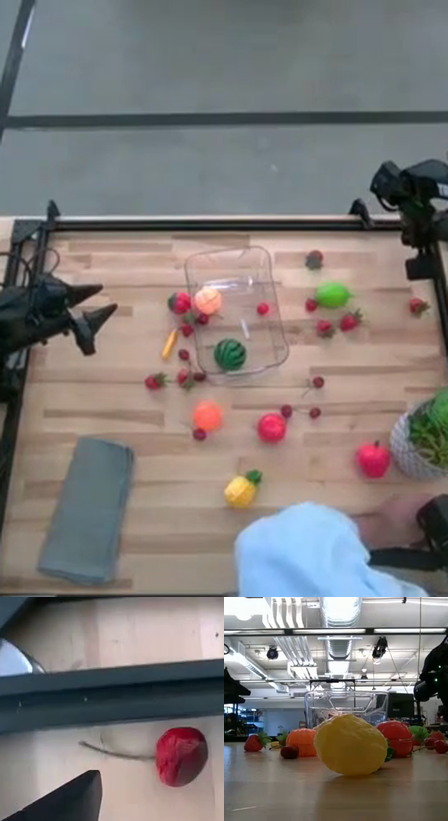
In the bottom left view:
the small red cherry at (180, 756) observed depth: 11.9 centimetres
point (81, 666) observed depth: 13.8 centimetres
point (168, 779) observed depth: 12.2 centimetres
